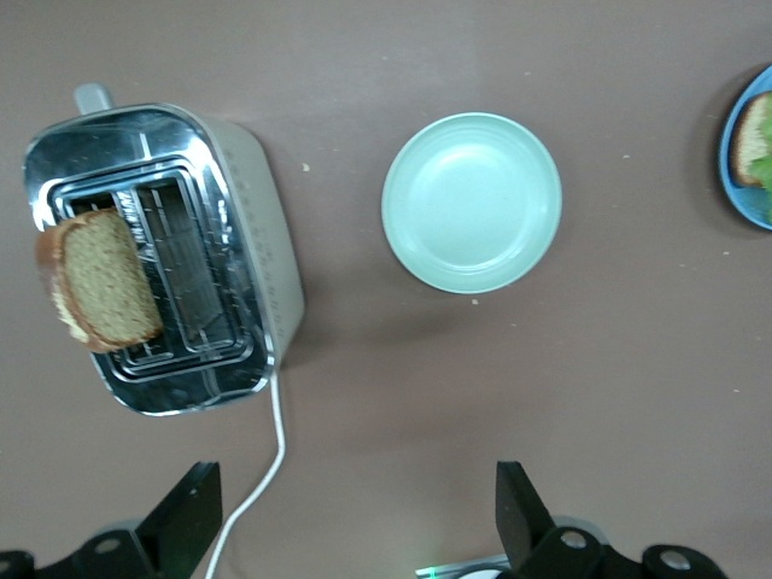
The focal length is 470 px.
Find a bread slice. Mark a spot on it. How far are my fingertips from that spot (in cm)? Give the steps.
Where the fingertips would meet: pixel (360, 471), depth ≈ 16.4 cm
Bread slice: pixel (94, 280), depth ≈ 34.3 cm
Forward = object depth − fingertip depth = 34.3 − 16.4 = 17.9 cm
Right of the fingertips ≈ -20.8 cm
Down from the fingertips ≈ -7.3 cm
Distance = √(forward² + right² + down²) = √(17.9² + (-20.8)² + (-7.3)²) = 28.4 cm
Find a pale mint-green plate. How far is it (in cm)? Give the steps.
Location: (471, 205)
Opposite edges: (407, 268), (536, 138)
Size in the image = √((536 − 407)² + (268 − 138)²) = 183 px
Actual size ≈ 20.0 cm
Distance from the camera = focal length × actual size / size in the image = 470 × 20.0 / 183 = 51.4 cm
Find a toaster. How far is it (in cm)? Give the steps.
Location: (186, 177)
Opposite edges: (124, 108), (219, 404)
Size in the image = √((219 − 124)² + (404 − 108)²) = 311 px
Actual size ≈ 24.4 cm
Distance from the camera = focal length × actual size / size in the image = 470 × 24.4 / 311 = 36.9 cm
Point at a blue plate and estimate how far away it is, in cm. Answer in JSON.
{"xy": [752, 202], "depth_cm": 54.2}
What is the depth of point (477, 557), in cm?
67.5
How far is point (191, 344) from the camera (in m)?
0.388
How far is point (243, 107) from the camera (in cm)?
51.0
